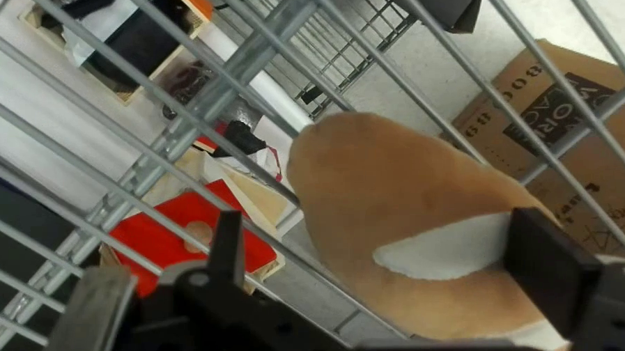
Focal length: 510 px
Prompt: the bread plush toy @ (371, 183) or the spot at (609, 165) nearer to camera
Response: The bread plush toy @ (371, 183)

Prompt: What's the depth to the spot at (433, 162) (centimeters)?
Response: 16 centimeters

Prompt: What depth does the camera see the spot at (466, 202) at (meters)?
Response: 0.16 meters

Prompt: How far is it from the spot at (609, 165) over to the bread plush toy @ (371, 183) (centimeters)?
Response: 59 centimeters

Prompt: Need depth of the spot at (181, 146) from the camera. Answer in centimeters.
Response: 18 centimeters

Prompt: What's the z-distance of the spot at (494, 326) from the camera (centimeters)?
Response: 16 centimeters

